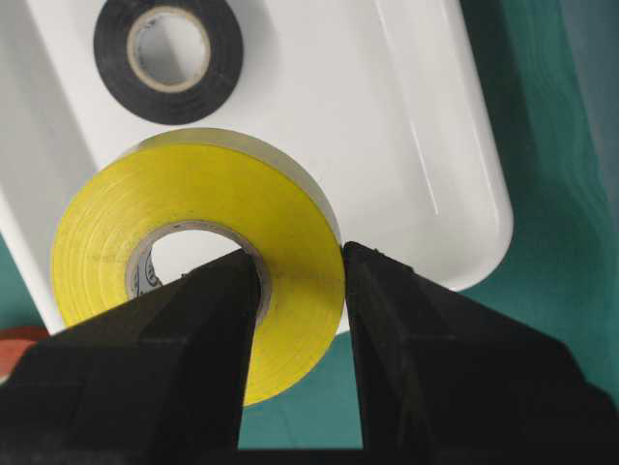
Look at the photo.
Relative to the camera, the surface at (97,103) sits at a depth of 30.5 centimetres.
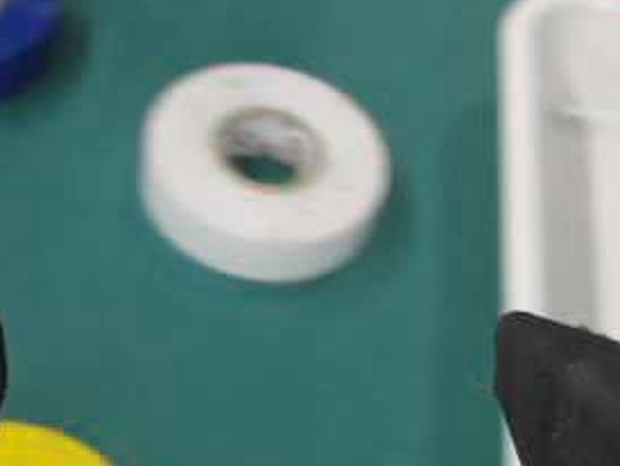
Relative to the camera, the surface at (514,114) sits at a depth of 45.8 centimetres.
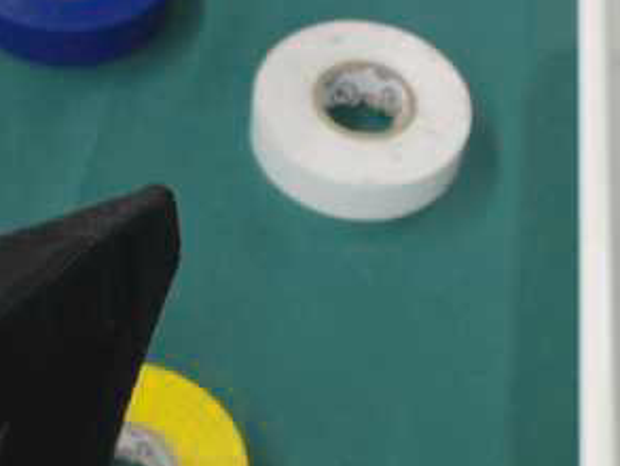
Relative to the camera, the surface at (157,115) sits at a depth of 47.5 centimetres.
